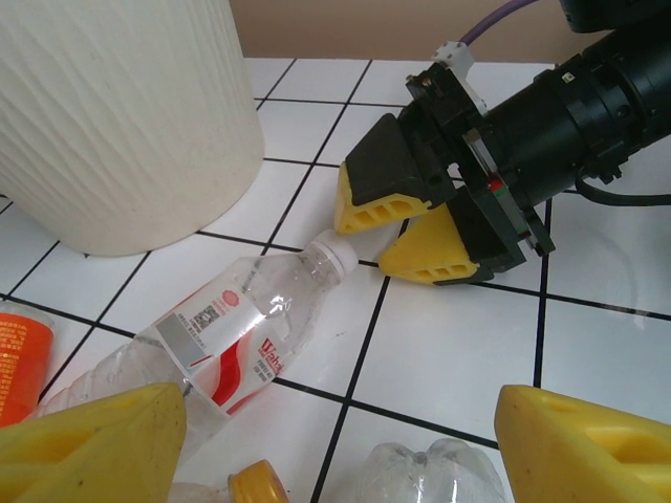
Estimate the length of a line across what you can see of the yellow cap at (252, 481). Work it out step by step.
Actual span ≈ 2.3 cm
Edge pixels: (228, 481), (280, 481)
Span in pixels = 280 - 228 = 52 px
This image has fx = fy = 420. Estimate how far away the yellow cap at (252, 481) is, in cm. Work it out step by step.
Depth = focal length × actual span / span in pixels = 420 × 2.3 / 52 = 18.6 cm
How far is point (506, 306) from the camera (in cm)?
26.3
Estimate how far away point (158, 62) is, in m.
0.251
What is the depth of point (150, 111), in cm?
26.3
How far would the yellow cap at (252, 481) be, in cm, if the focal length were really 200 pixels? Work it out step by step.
Depth = focal length × actual span / span in pixels = 200 × 2.3 / 52 = 8.8 cm
